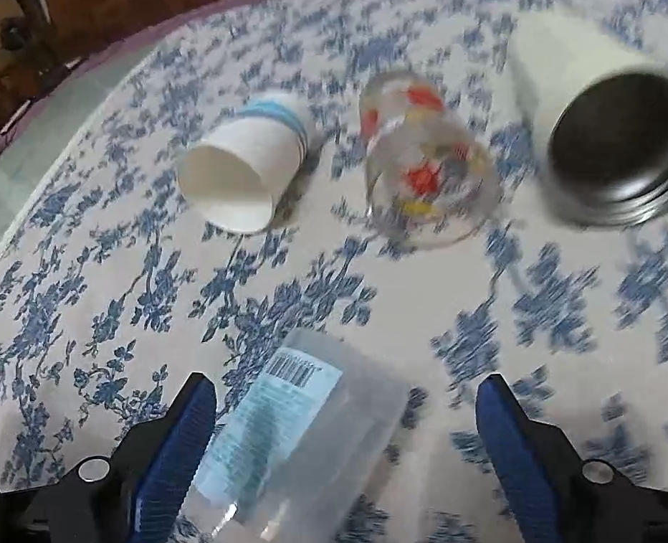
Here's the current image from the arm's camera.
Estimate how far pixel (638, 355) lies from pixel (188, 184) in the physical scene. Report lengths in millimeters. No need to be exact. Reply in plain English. The distance from pixel (188, 184) to pixel (638, 355) is 269 millimeters.
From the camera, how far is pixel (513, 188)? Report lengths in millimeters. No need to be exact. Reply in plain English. Pixel (513, 188) sits 237 millimeters from the camera.
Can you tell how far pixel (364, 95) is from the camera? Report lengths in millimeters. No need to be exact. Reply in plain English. Pixel (364, 95) is at a depth of 254 millimeters.
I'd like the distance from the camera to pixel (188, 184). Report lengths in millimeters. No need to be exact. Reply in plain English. In camera coordinates, pixel (188, 184) has a depth of 269 millimeters.
